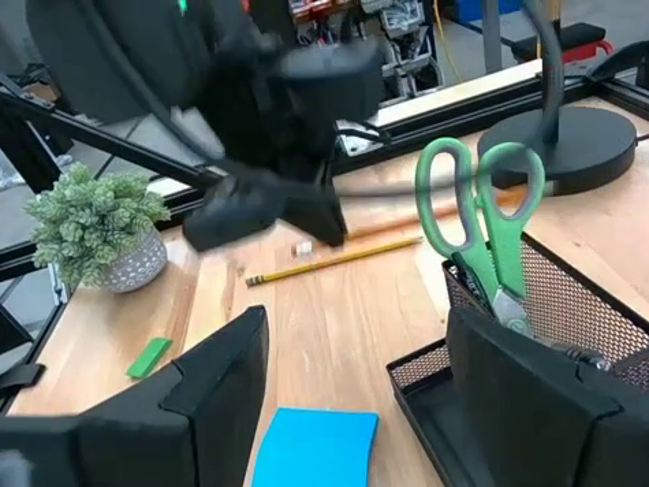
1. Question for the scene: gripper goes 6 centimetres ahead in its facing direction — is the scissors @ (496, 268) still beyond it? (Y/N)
Y.
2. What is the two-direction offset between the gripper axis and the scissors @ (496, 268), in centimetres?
9.4 centimetres right; 4.4 centimetres down.
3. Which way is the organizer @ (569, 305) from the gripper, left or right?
Right.
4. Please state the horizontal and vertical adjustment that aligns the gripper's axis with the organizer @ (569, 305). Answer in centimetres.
12.7 centimetres right; 5.7 centimetres down.
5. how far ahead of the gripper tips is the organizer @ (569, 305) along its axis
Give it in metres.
0.118 metres.
